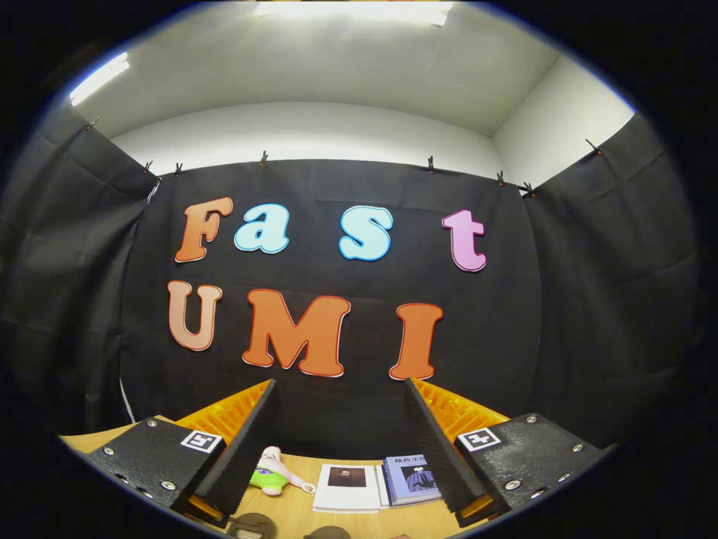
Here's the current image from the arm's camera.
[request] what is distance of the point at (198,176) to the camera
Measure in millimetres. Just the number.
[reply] 1018
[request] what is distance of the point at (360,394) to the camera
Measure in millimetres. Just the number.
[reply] 729
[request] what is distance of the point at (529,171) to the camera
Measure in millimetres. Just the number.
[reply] 1753
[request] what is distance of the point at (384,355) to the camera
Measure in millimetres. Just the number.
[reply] 777
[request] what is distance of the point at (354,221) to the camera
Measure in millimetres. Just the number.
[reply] 923
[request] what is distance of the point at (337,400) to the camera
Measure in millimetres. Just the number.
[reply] 719
